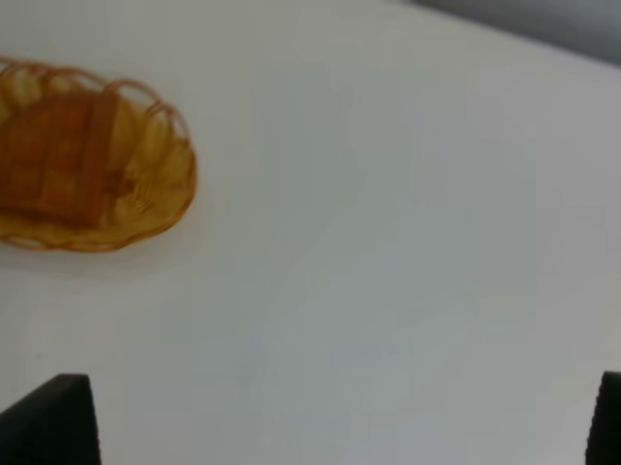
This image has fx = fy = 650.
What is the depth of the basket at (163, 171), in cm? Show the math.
Physical size ≈ 11.0 cm
Edges: (90, 73), (90, 251)
Apparent size = 251 - 73 = 178 px
Depth = focal length * physical size / apparent size = 650 * 11.0 / 178 = 40.2 cm
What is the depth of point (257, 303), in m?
0.418
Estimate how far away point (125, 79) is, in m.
0.426
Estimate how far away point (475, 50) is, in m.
0.482
